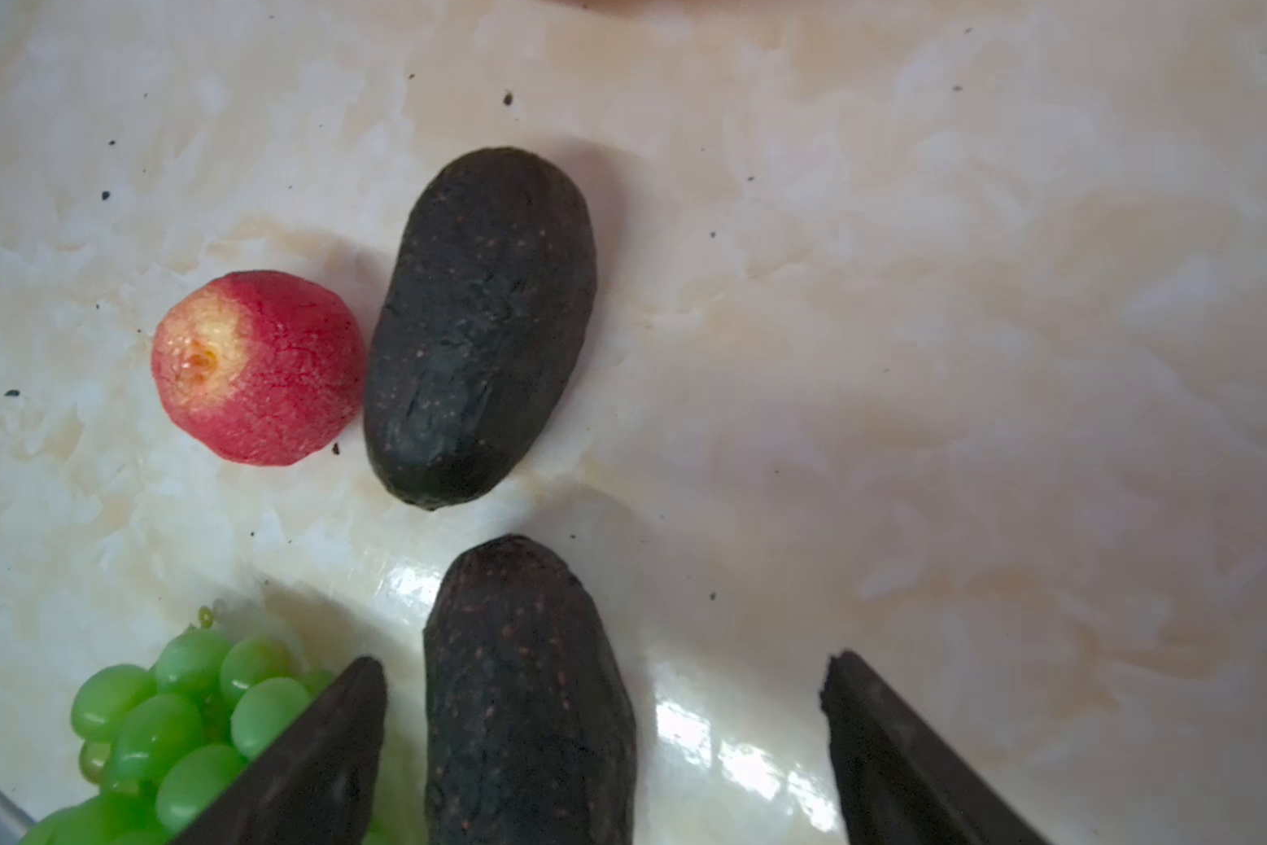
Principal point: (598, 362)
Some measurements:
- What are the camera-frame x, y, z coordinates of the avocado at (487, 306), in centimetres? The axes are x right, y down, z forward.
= (-2.5, -1.4, 12.4)
